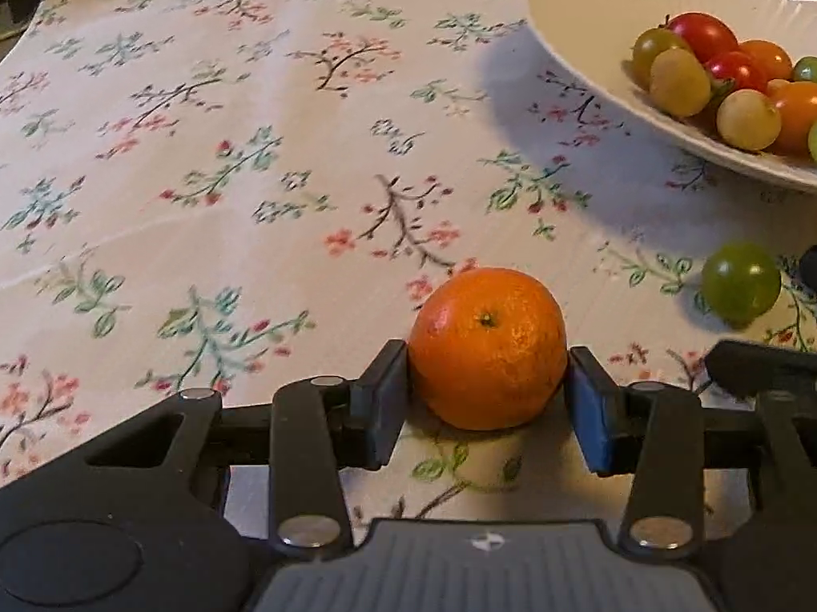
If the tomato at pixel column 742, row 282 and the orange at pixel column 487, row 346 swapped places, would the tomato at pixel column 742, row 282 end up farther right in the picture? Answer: no
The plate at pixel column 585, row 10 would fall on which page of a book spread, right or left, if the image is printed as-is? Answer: right
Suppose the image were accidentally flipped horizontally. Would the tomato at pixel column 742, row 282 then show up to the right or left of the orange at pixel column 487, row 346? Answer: left
